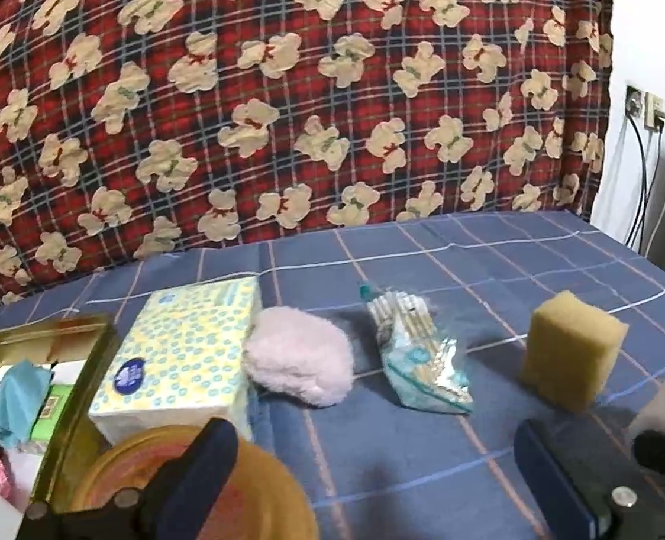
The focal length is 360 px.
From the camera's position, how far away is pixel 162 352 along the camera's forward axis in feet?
0.624

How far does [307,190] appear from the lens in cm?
47.6

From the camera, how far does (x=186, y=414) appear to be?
0.157 meters

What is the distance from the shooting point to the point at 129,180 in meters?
0.388

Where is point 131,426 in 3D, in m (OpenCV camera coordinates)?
(-0.112, 0.079, 0.160)

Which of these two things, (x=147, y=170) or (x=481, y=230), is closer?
(x=147, y=170)

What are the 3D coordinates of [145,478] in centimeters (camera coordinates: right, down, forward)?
(-8.1, 8.2, 11.7)

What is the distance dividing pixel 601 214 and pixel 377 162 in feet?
1.748

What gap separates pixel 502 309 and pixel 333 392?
18.7 centimetres

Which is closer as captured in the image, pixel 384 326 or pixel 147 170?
pixel 384 326

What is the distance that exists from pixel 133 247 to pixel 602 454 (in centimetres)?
53.5

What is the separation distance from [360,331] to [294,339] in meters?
0.090

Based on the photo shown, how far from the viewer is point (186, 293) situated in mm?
250

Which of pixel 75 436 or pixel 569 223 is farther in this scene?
pixel 569 223

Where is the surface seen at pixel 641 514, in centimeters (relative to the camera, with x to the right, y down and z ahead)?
(6.6, 5.1, 4.2)

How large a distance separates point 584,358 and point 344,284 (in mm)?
237

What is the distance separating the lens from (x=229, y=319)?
0.710ft

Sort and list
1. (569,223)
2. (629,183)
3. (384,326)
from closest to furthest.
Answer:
(384,326) < (569,223) < (629,183)

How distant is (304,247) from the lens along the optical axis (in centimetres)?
44.6

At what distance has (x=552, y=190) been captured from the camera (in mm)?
565

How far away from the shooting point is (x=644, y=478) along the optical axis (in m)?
0.127

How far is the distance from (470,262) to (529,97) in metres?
0.334

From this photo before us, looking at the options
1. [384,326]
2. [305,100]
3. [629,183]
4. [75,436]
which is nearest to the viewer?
[75,436]
